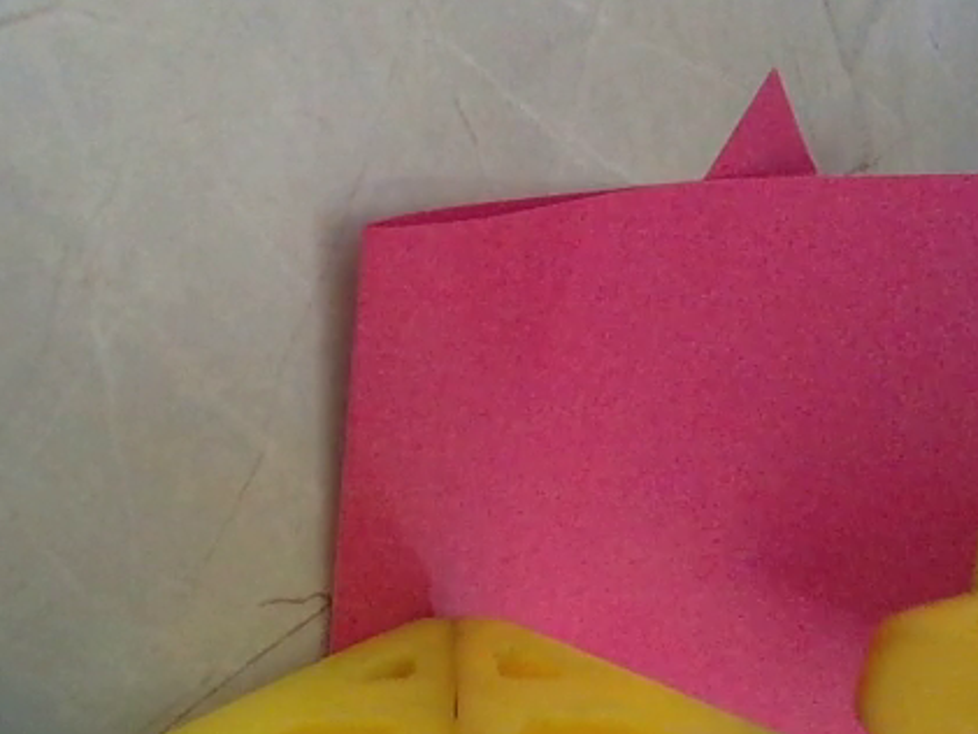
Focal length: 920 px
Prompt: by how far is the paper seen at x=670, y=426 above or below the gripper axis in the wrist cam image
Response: up: 1.9 cm

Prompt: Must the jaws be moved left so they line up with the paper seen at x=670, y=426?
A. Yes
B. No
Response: B

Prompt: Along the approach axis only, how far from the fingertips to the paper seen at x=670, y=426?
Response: 1.6 cm

